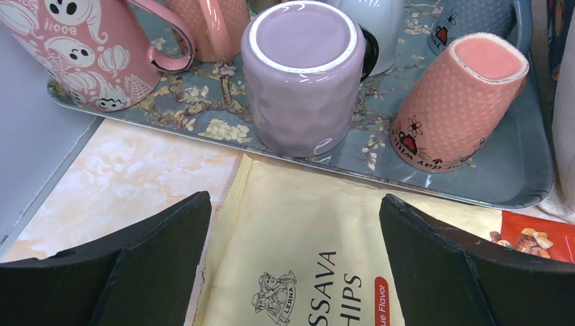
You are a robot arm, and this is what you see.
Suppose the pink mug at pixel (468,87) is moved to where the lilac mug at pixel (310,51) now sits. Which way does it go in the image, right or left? Left
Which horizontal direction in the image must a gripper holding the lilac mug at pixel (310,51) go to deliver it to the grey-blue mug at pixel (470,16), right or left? Right
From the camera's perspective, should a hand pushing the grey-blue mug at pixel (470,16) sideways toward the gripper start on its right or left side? Right
